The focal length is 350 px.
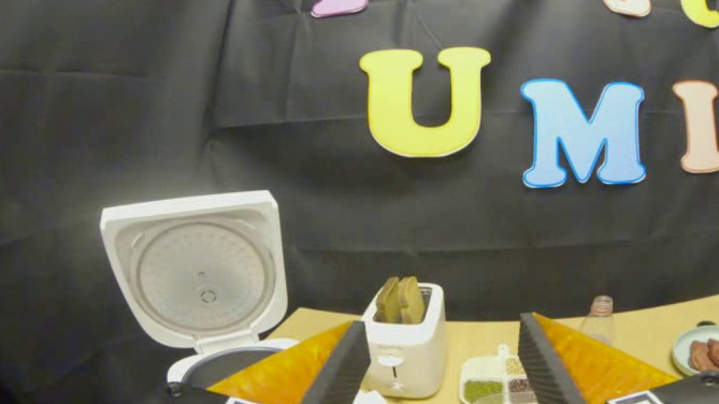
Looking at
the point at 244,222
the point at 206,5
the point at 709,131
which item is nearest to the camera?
the point at 244,222

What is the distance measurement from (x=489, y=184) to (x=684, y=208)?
2.000 feet

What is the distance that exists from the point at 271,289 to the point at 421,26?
830 millimetres

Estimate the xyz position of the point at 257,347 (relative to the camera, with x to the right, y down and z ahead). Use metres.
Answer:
(-0.185, 0.279, 0.523)

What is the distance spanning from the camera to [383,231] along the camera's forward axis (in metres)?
0.951

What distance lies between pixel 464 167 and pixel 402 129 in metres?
0.202

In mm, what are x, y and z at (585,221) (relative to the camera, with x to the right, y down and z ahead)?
(590, 72, 766)

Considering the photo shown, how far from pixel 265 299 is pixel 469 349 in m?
0.467

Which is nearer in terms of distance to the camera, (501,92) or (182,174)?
(501,92)

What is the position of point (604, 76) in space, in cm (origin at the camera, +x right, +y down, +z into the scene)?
(64.5, -38.2, 69.0)

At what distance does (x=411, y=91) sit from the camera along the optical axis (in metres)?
0.868

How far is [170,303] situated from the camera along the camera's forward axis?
1.468ft

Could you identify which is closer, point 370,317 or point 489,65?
point 370,317

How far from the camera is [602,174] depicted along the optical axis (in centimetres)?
73.3

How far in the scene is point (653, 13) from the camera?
583 millimetres

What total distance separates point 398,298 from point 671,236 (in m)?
0.812

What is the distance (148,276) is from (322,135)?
664 millimetres

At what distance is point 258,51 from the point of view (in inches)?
38.44

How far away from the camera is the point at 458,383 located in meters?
0.576

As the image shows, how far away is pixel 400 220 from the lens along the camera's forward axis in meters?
0.930

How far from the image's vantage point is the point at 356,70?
0.900 m

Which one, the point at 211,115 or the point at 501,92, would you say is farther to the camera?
the point at 211,115

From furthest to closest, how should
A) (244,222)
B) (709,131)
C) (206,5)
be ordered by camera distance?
(206,5) > (709,131) > (244,222)
